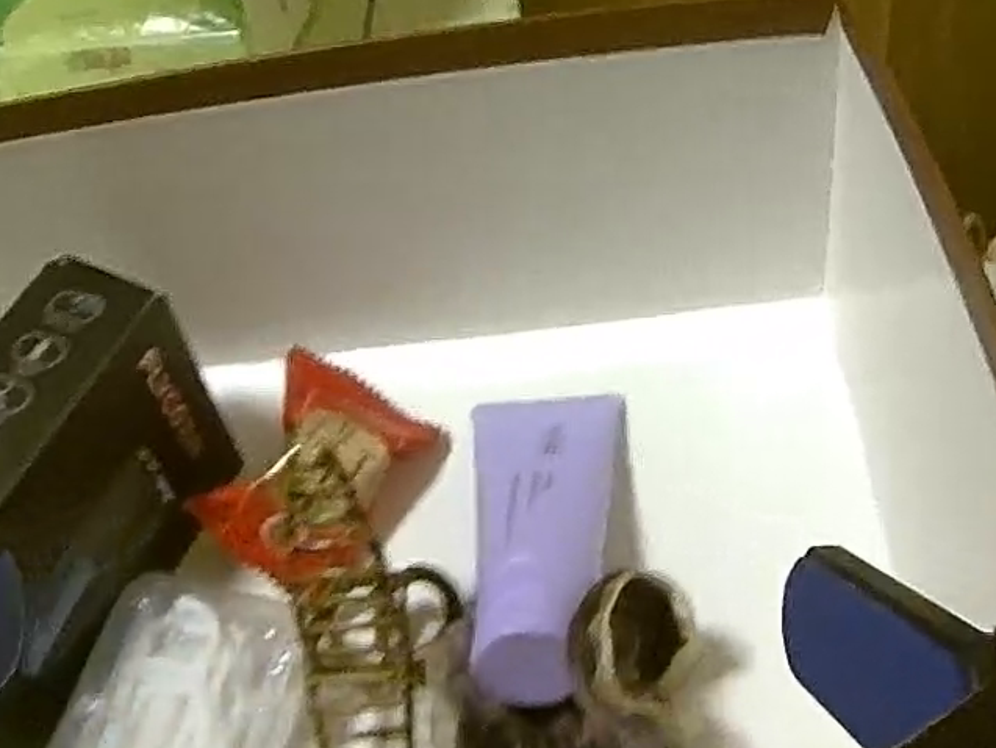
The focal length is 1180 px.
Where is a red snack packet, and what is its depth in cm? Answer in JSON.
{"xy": [297, 521], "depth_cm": 32.0}
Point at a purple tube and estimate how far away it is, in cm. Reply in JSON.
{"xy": [541, 451], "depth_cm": 32.3}
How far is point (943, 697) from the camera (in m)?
0.091
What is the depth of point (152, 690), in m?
0.285
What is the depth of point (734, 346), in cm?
35.7
